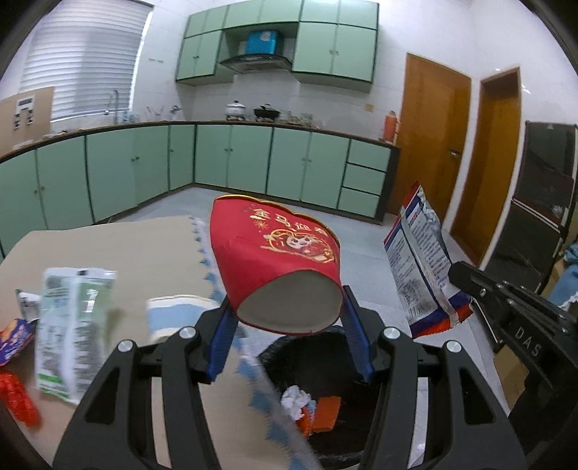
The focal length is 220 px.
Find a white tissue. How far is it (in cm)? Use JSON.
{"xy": [293, 398], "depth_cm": 44.7}
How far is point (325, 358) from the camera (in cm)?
51.4
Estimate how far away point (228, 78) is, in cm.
219.4
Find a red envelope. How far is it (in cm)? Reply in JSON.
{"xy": [277, 258], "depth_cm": 8.9}
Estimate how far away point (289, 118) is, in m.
1.994
